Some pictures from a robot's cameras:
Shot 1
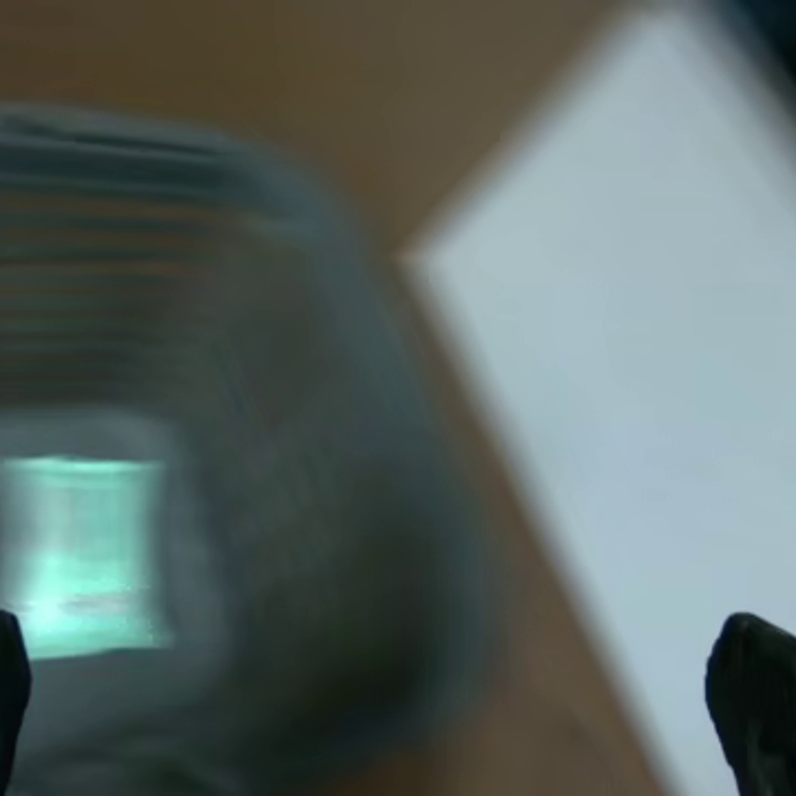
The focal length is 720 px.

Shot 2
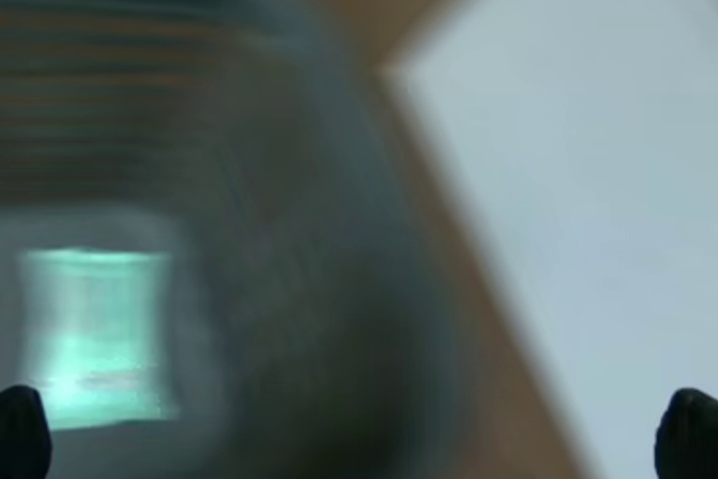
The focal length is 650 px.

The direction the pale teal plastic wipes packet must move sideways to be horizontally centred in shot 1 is right.
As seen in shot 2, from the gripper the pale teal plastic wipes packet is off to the left.
